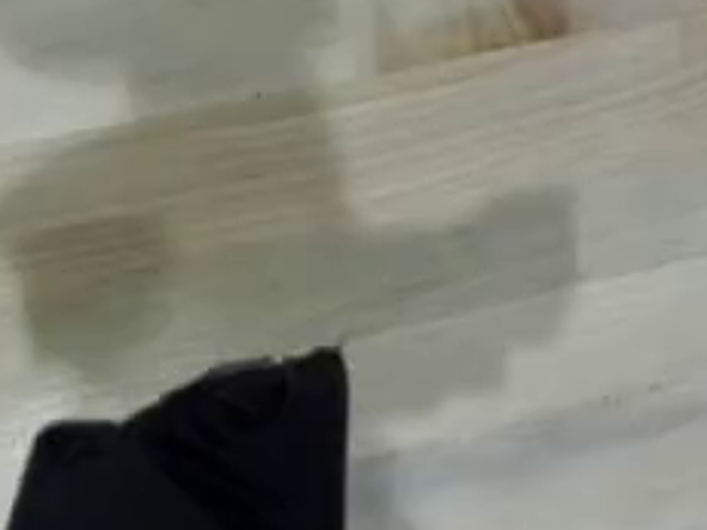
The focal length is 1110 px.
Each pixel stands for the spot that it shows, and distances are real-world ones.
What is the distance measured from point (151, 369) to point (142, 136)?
8.1 cm

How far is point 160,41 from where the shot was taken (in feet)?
1.23

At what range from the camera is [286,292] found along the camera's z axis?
398 mm

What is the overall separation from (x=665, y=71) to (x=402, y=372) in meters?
0.15

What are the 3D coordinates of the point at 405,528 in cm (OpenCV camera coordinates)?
(2.0, 10.0, 42.2)

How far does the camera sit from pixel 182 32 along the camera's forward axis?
377 millimetres

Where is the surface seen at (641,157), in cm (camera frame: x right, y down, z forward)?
(10.8, -4.0, 42.0)

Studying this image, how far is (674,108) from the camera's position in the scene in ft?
1.38

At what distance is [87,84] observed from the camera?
14.65 inches

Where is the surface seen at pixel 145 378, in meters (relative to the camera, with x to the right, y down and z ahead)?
(-0.073, 0.040, 0.391)

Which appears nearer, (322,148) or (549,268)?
(322,148)

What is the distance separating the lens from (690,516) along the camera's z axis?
0.45 meters

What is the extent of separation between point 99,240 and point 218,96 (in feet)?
0.21

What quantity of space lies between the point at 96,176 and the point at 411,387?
137 mm

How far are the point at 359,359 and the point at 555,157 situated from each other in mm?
104

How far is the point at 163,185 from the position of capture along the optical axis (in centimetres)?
38.3

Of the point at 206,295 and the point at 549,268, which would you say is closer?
the point at 206,295

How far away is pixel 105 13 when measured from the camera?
370 millimetres

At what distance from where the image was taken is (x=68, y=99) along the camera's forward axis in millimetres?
372

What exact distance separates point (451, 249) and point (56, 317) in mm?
142

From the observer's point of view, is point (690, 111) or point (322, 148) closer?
point (322, 148)
